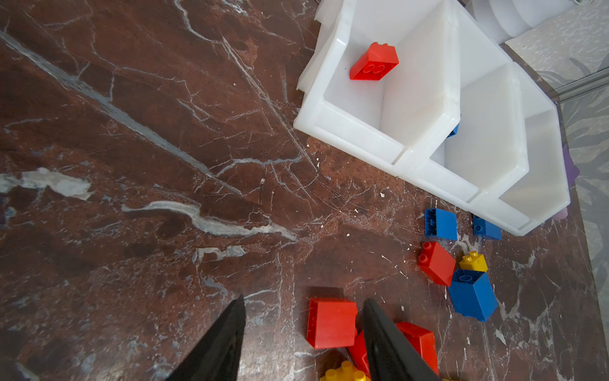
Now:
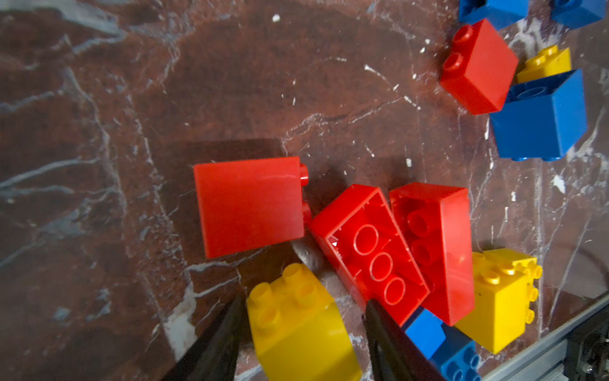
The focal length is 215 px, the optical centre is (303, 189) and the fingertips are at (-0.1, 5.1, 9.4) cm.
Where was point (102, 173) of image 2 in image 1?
[276, 297]
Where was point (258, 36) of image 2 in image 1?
[340, 242]
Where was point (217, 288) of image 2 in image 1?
[304, 369]
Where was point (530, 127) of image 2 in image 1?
[466, 299]
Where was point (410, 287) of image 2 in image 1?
out of view
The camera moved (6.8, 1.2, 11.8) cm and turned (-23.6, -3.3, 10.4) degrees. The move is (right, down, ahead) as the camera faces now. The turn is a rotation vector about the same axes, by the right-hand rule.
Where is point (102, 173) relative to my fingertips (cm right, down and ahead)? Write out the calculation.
Same point in image 1: (276, 297)
Lens distortion: small
Without the rotation = (276, 297) rotated by (23.6, 3.3, -10.4) degrees = (301, 202)
Parallax in x = 301 - 102 = 199 px
Pixels from centre = 301 - 303 = -2 px
Depth = (focal length * move right - pixels from centre * move ahead) / parallax = (215 * 6.8 - (-2) * 11.8) / 199 = (1462 - (-23.6)) / 199 = 1485.6 / 199 = 7.5 cm
Right of the camera = (x - centre x) * depth / focal length = (102 - 303) * 7.5 / 215 = -7.0 cm
Down from the camera = (y - centre y) * depth / focal length = (173 - 189) * 7.5 / 215 = -0.6 cm
From the fingertips = (right, down, depth) - fingertips = (-7.0, -0.6, 7.5) - (-0.1, 5.1, 9.4) = (-6.9, -5.7, -1.9) cm
Between the fingers? no
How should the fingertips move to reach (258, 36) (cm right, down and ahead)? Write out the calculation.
Same point in image 1: (340, 242)
Lens distortion: small, but non-square pixels can throw off triangulation
Depth ≈ 8.9 cm
Right of the camera ≈ -1.9 cm
Down from the camera ≈ -5.9 cm
From the fingertips = (right, down, depth) - fingertips = (-1.9, -5.9, 8.9) - (-0.1, 5.1, 9.4) = (-1.8, -11.0, -0.5) cm
Between the fingers? no
